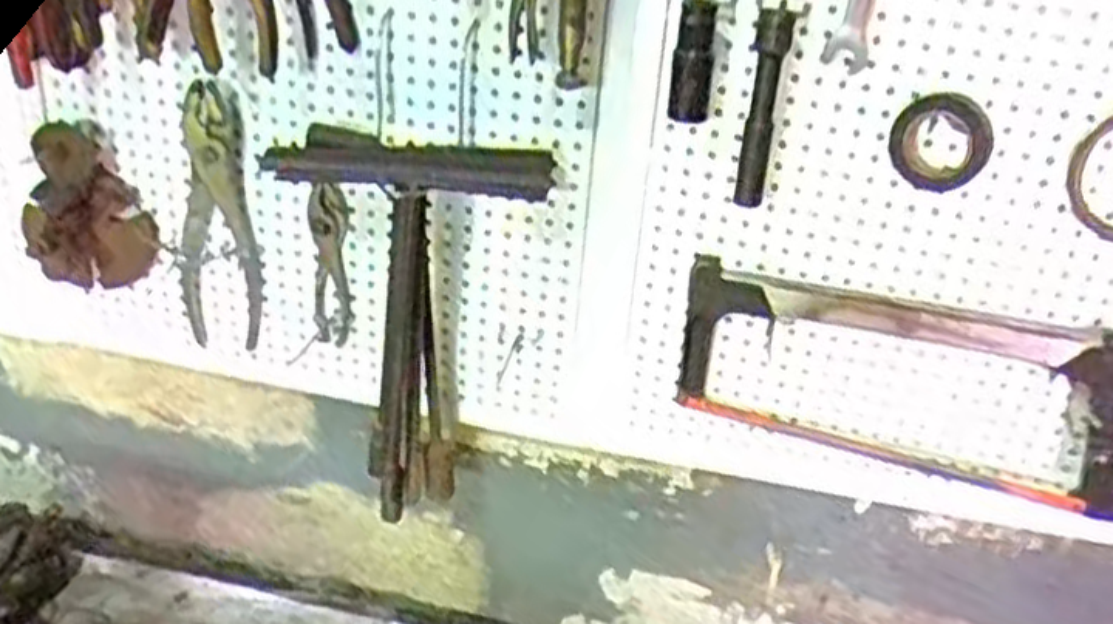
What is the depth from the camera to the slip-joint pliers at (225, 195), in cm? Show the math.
Edges: (205, 79), (205, 345)
Actual span across the view ≈ 21.9 cm
Span in the image = 345 − 79 = 266 px
Focal length ≈ 1100 px
Distance = focal length × actual span / span in the image = 1100 × 21.9 / 266 = 90.6 cm
